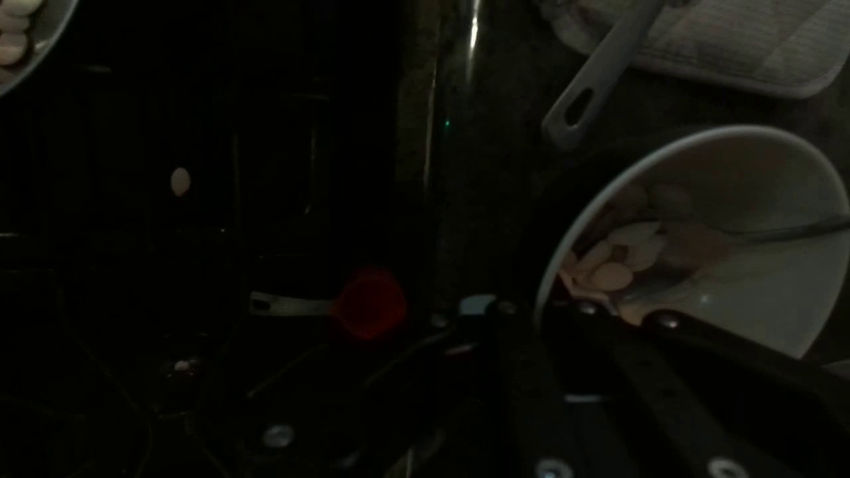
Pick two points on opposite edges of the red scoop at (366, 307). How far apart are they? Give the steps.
Physical size ≈ 5.6 cm
Endpoints: (342, 328), (397, 282)
Apparent size = √((397 - 342)² + (328 - 282)²) = 72 px
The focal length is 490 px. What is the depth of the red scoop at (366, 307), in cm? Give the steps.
Distance = focal length × physical size / apparent size = 490 × 5.6 / 72 = 38.1 cm
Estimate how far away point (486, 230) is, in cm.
24.4
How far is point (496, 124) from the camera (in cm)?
22.8
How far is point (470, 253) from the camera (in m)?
0.245
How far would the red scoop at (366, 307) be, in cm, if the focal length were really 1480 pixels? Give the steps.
Distance = focal length × physical size / apparent size = 1480 × 5.6 / 72 = 115.1 cm
